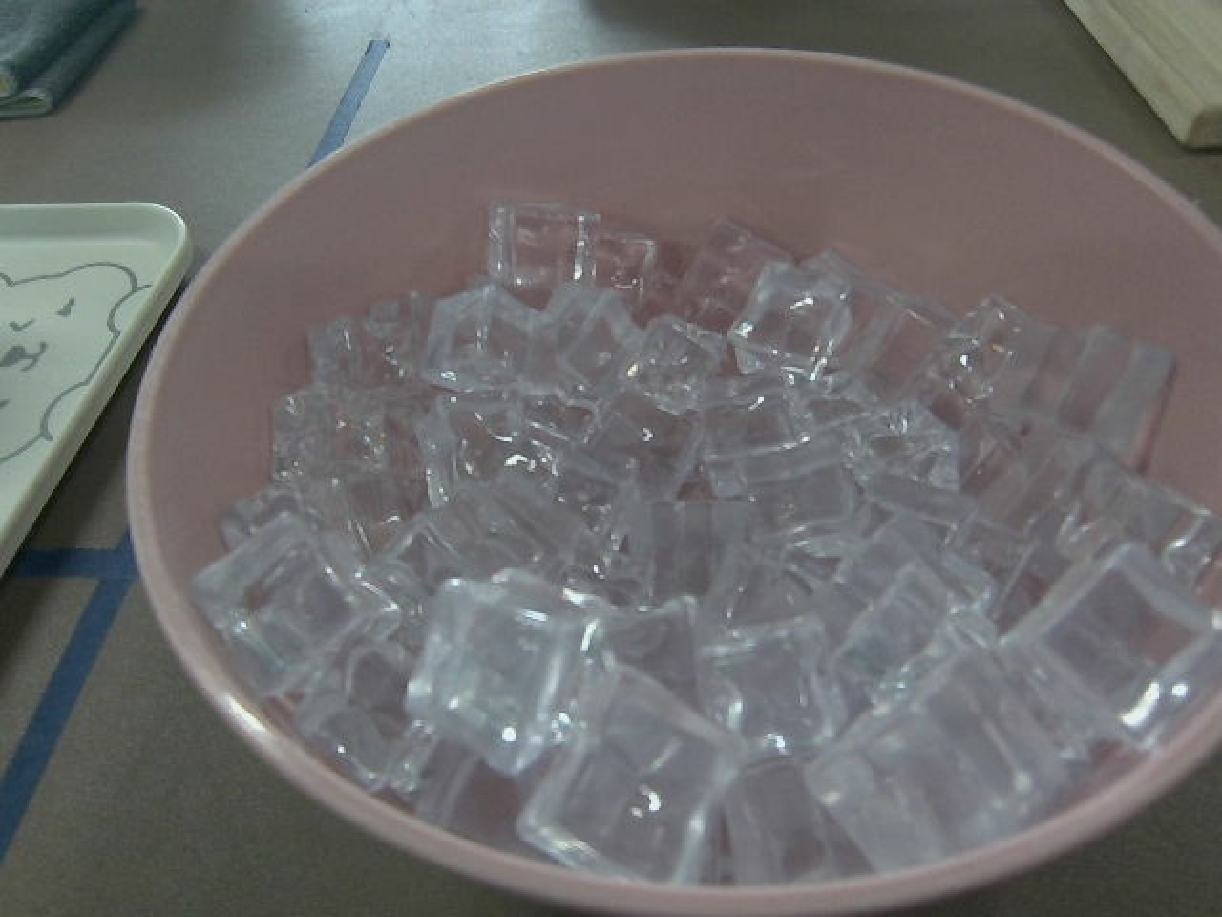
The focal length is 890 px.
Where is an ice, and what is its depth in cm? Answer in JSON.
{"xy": [625, 797], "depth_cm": 12.8}
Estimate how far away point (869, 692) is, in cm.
15.3
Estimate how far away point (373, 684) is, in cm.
14.4
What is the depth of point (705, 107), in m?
0.223
